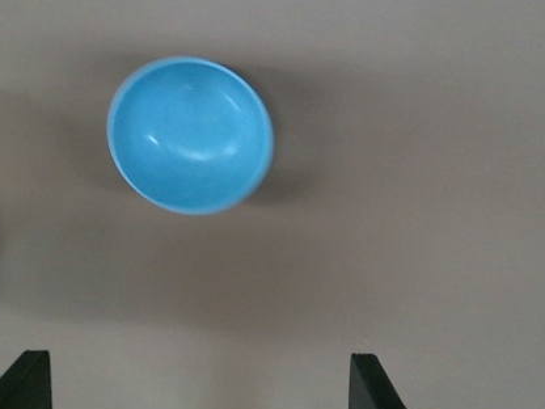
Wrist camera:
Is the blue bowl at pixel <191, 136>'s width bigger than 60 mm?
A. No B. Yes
B. Yes

